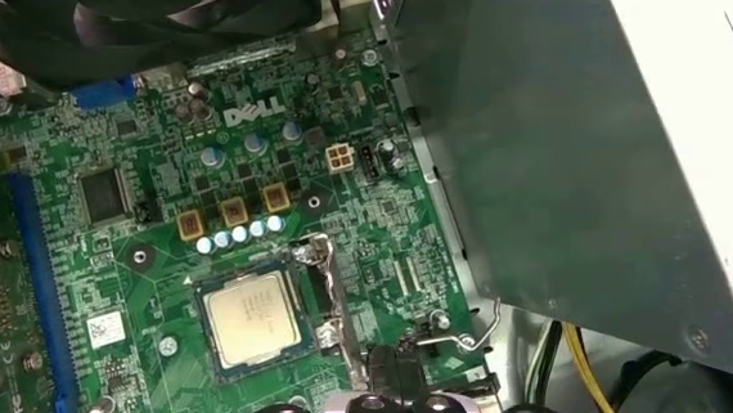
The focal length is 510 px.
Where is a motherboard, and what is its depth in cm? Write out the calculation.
Position in the image: (230, 228)
Endpoints: (36, 293), (429, 194)
Apparent size = √((429 − 36)² + (293 − 194)²) = 405 px
Physical size ≈ 16.3 cm
Distance = focal length × physical size / apparent size = 510 × 16.3 / 405 = 20.5 cm
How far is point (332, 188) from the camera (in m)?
0.22
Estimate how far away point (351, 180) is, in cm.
22.5
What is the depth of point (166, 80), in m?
0.22
